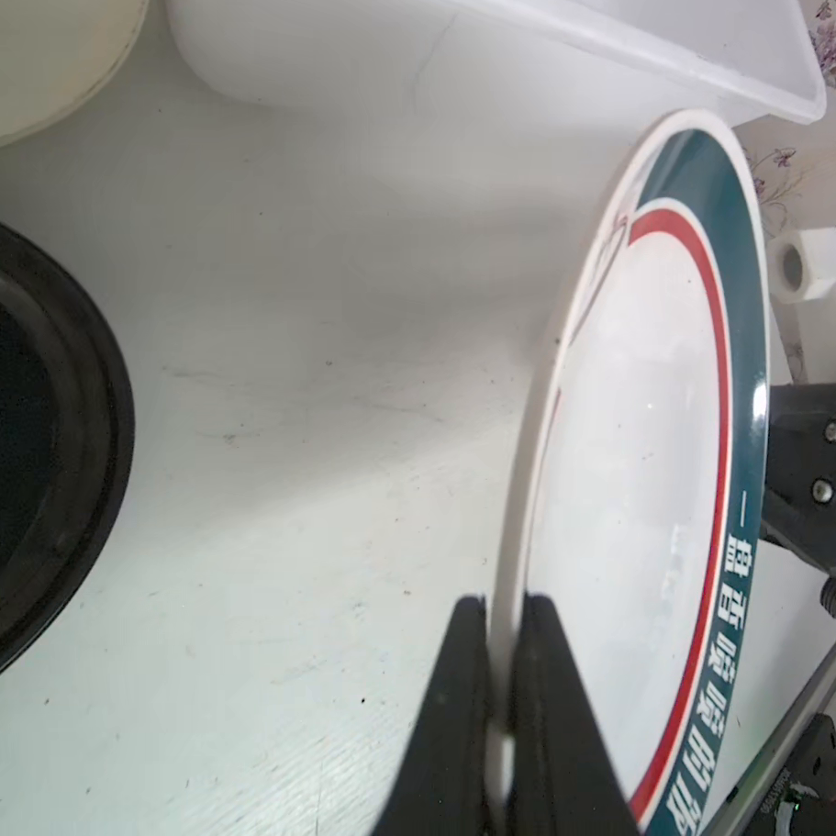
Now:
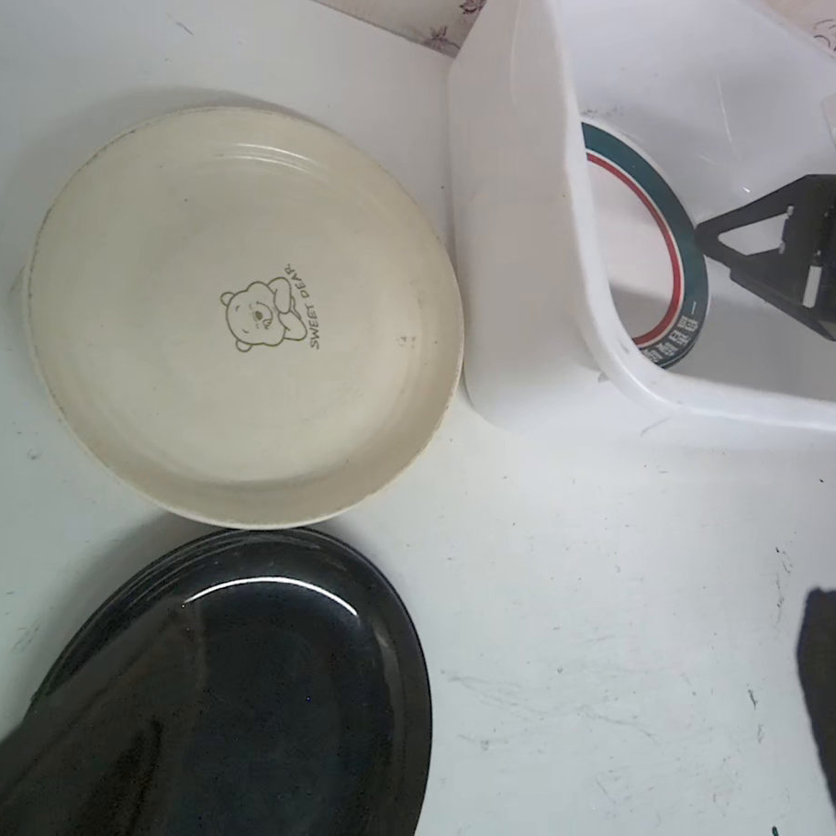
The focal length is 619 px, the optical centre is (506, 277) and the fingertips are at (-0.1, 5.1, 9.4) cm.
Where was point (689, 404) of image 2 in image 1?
out of view
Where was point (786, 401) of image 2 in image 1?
[557, 0]
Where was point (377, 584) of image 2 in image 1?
[17, 255]
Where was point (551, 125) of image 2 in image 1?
out of view
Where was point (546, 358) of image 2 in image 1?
out of view
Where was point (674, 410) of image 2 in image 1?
out of view
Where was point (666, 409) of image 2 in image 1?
out of view
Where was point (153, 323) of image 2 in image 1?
out of view
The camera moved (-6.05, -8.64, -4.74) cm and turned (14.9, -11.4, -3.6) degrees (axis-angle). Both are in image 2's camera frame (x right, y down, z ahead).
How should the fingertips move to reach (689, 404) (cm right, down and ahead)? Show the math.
Match in image 1: out of view, so can't triangulate
Depth by eye ≈ 24.5 cm
Right of the camera ≈ 7.3 cm
Down from the camera ≈ 4.7 cm
From the fingertips = (right, down, depth) − fingertips = (7.3, 4.7, 24.5) − (-0.1, 5.1, 9.4) = (7.4, -0.4, 15.1) cm
Between the fingers? no
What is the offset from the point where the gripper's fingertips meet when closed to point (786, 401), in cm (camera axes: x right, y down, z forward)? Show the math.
Match in image 1: (557, 0)
Lens distortion: small, but non-square pixels can throw off triangulation
Depth by eye ≈ 28.4 cm
Right of the camera ≈ 12.9 cm
Down from the camera ≈ 5.3 cm
From the fingertips = (right, down, depth) − fingertips = (12.9, 5.3, 28.4) − (-0.1, 5.1, 9.4) = (13.0, 0.2, 19.0) cm
Between the fingers? no
